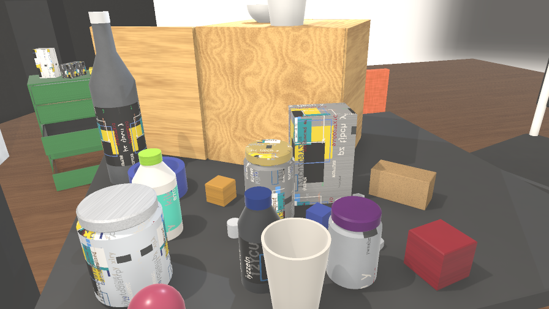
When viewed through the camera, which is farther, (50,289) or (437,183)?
(437,183)

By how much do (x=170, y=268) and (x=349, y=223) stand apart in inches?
8.72

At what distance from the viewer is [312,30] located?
59.1cm

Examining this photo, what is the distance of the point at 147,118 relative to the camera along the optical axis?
2.540 ft

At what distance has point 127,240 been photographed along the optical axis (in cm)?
36.9

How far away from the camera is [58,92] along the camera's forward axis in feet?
6.556

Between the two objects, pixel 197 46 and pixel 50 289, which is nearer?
pixel 50 289

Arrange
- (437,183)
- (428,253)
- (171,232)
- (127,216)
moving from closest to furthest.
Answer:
(127,216)
(428,253)
(171,232)
(437,183)

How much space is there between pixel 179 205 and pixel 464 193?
47.8 centimetres

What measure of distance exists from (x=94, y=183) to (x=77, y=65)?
171.5 centimetres

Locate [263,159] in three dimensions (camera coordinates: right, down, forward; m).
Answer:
(-0.015, 0.006, 0.492)

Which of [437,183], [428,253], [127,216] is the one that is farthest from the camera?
[437,183]

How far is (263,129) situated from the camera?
0.697 metres

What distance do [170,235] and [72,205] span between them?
1.603m

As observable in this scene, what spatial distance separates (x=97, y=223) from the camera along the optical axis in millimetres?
359

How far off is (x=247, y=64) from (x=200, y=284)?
39.3cm

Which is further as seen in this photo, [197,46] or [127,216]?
[197,46]

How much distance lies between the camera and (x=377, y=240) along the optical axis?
0.400 meters

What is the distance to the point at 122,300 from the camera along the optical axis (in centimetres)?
39.5

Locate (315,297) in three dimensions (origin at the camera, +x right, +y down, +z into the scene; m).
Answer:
(0.041, 0.143, 0.363)

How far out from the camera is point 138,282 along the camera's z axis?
39.3 centimetres

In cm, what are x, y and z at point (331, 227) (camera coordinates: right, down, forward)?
(6.5, 8.3, 40.8)

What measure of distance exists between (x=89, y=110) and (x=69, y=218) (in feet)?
2.252
